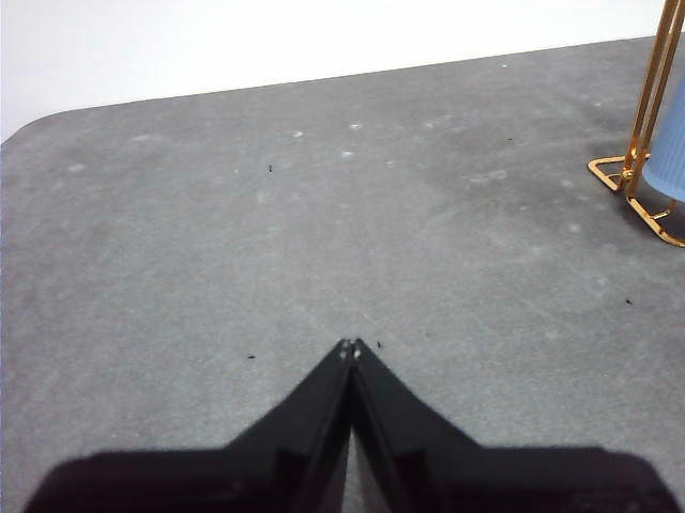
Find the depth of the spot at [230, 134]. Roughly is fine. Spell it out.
fifty-six centimetres
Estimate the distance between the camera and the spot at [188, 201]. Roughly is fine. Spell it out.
forty-three centimetres
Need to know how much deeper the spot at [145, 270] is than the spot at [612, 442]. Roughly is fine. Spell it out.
fourteen centimetres
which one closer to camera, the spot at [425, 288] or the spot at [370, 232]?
the spot at [425, 288]
